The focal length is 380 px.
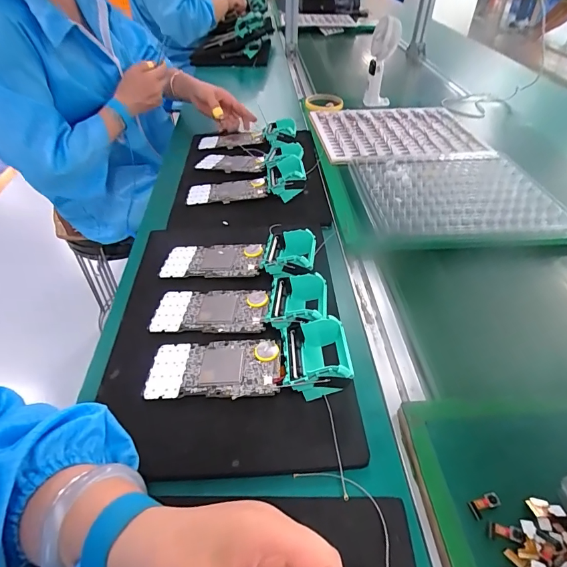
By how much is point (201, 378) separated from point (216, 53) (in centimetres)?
147.5

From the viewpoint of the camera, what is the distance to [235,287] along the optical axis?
454 mm

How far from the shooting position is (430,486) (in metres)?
0.294

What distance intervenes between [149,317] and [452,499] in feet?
1.110

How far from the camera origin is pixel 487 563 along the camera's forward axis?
0.835 ft

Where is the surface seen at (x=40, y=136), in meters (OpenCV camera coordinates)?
(-0.445, -0.269, 0.688)

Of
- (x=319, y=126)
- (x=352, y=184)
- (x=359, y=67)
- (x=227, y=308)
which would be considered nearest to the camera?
(x=227, y=308)

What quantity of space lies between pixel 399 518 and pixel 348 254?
315 mm

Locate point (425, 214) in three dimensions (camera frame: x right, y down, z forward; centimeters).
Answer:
(20.7, -10.1, 54.8)

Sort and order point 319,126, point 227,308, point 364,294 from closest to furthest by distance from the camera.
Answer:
point 227,308
point 364,294
point 319,126

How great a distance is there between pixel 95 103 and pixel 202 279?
21.16 inches

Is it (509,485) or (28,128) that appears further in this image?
(28,128)

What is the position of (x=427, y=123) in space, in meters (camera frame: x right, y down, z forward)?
(0.317, -0.352, 0.825)

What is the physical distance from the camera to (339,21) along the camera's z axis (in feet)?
5.829

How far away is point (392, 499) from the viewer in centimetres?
29.0

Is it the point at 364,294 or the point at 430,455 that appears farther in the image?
the point at 364,294

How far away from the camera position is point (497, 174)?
61.0cm

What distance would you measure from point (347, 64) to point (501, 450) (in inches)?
80.71

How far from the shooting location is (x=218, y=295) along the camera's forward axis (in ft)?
1.461

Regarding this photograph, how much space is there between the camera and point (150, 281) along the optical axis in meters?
0.474

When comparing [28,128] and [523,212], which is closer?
[523,212]

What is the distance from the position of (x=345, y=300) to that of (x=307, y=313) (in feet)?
0.414

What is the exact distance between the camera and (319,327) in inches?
14.84
